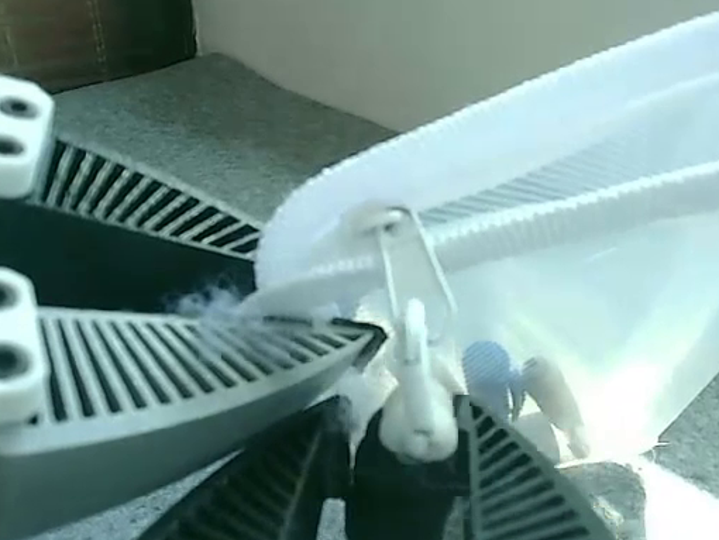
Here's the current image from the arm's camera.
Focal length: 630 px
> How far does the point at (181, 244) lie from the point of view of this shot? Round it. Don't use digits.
Thirteen centimetres
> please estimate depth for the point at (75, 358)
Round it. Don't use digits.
Ten centimetres
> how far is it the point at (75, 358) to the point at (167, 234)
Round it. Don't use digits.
Four centimetres
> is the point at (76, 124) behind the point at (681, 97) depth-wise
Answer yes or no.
Yes
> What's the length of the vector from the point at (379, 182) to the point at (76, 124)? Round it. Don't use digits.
Fifty-five centimetres
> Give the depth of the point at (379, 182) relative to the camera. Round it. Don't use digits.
Eleven centimetres
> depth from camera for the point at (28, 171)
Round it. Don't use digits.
Twelve centimetres
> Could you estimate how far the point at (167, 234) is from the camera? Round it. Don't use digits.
Thirteen centimetres
